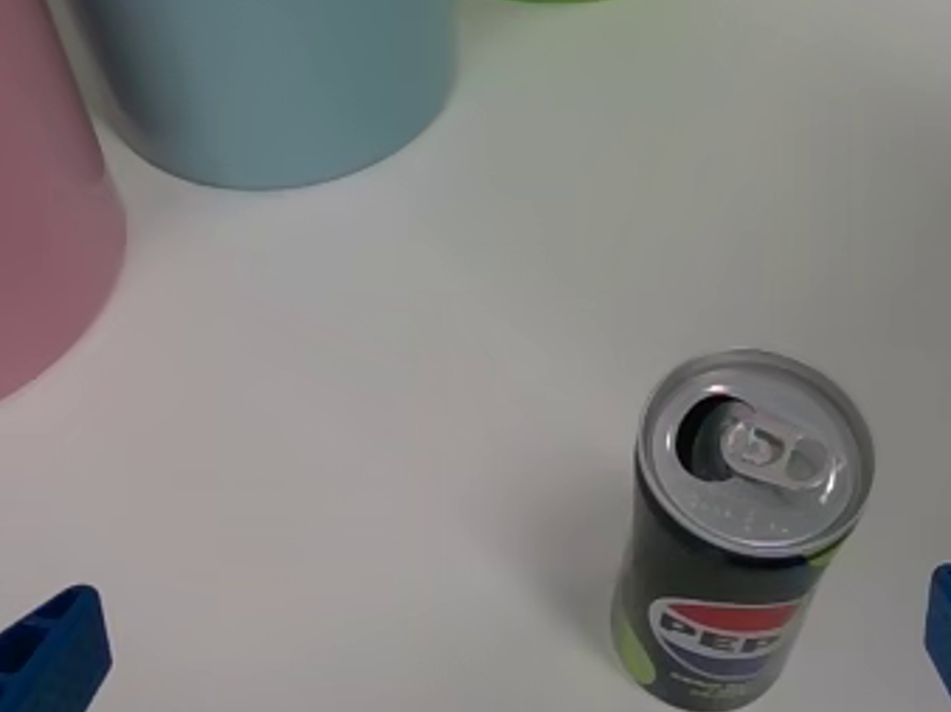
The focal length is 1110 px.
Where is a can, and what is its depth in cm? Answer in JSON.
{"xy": [741, 493], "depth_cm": 23.8}
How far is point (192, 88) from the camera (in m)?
0.397
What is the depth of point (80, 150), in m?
0.373
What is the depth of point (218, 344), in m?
0.390
